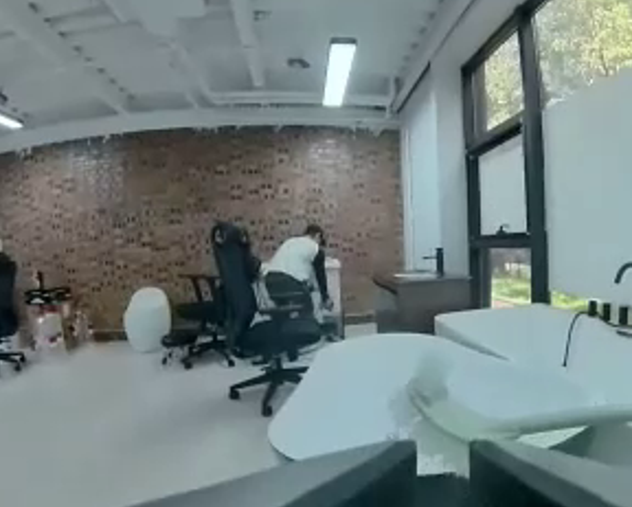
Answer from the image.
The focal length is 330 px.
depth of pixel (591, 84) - 145.0cm
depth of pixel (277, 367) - 254.9cm
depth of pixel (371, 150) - 491.4cm
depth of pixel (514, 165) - 236.7cm
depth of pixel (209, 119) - 482.9cm
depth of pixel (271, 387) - 241.5cm
